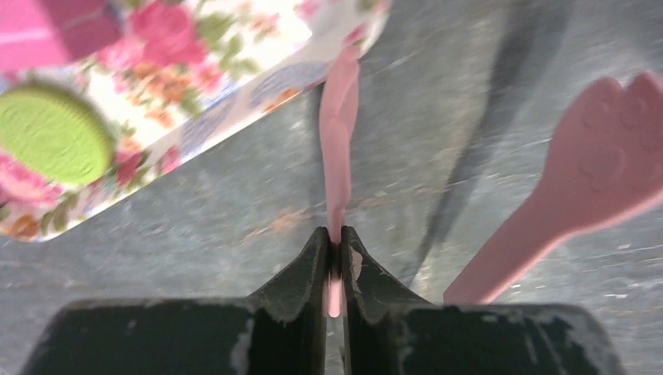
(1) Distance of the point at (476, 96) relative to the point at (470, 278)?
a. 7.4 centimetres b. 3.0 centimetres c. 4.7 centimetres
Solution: a.
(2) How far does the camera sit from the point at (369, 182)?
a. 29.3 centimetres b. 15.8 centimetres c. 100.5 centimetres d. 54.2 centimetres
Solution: b.
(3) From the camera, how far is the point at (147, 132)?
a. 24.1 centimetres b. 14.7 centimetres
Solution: b.
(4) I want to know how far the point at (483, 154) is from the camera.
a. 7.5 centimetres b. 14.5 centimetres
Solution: b.
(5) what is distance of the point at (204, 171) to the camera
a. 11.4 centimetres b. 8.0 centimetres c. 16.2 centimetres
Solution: c.
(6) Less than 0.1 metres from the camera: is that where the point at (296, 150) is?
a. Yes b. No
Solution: b.
